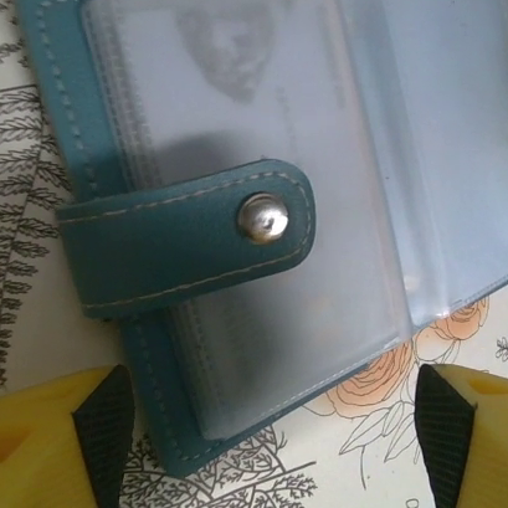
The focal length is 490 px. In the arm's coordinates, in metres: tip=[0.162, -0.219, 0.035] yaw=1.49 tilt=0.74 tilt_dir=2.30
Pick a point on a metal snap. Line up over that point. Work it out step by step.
Metal snap: pixel (261, 217)
Where the gripper would land: (241, 372)
Offset right in the image: about -0.006 m (measured in the arm's xy plane; from this camera angle, the point appears right of the landing spot)
Offset up in the image: about 0.033 m
Image right, in the arm's axes = (cos(yaw), sin(yaw)) = (cos(1.49), sin(1.49)) = (0.081, 0.997)
Image up, in the arm's axes = (-sin(yaw), cos(yaw)) = (-0.997, 0.081)
Move = offset right * image right + offset up * image up = -0.006 * (0.081, 0.997) + 0.033 * (-0.997, 0.081) = (-0.033, -0.003) m
Goal = tip + move = (0.162, -0.219) + (-0.033, -0.003) = (0.129, -0.222) m
Distance to move = sqrt((-0.033)^2 + (-0.003)^2) = 0.033 m
Lined up already (within 0.02 m)? 0.033 >= 0.02, so no
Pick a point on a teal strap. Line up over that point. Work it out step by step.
Teal strap: pixel (162, 247)
Where the gripper would land: (241, 372)
Offset right in the image: about -0.022 m
Offset up in the image: about 0.027 m
Image right, in the arm's axes = (cos(yaw), sin(yaw)) = (cos(1.49), sin(1.49)) = (0.081, 0.997)
Image up, in the arm's axes = (-sin(yaw), cos(yaw)) = (-0.997, 0.081)
Move = offset right * image right + offset up * image up = -0.022 * (0.081, 0.997) + 0.027 * (-0.997, 0.081) = (-0.029, -0.020) m
Goal = tip + move = (0.162, -0.219) + (-0.029, -0.020) = (0.133, -0.239) m
Distance to move = sqrt((-0.029)^2 + (-0.020)^2) = 0.035 m
Lined up already (within 0.02 m)? 0.035 >= 0.02, so no
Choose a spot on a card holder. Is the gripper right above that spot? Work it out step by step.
Card holder: pixel (186, 98)
Where the gripper would land: (241, 372)
Offset right in the image: about -0.014 m
Offset up in the image: about 0.058 m
Image right, in the arm's axes = (cos(yaw), sin(yaw)) = (cos(1.49), sin(1.49)) = (0.081, 0.997)
Image up, in the arm's axes = (-sin(yaw), cos(yaw)) = (-0.997, 0.081)
Move = offset right * image right + offset up * image up = -0.014 * (0.081, 0.997) + 0.058 * (-0.997, 0.081) = (-0.059, -0.009) m
Goal = tip + move = (0.162, -0.219) + (-0.059, -0.009) = (0.103, -0.228) m
Distance to move = sqrt((-0.059)^2 + (-0.009)^2) = 0.060 m
Lined up (within 0.02 m)? 0.060 >= 0.02, so no
